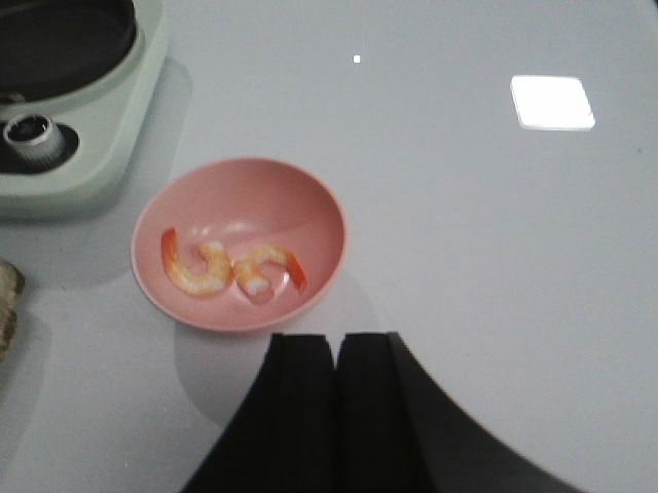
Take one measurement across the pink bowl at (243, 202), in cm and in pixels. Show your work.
Physical span ≈ 13.3 cm
Edge pixels: (132, 244), (345, 244)
Span in pixels = 345 - 132 = 213 px
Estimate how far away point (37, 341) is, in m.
0.340
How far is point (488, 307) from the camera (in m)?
0.360
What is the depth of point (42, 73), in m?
0.406
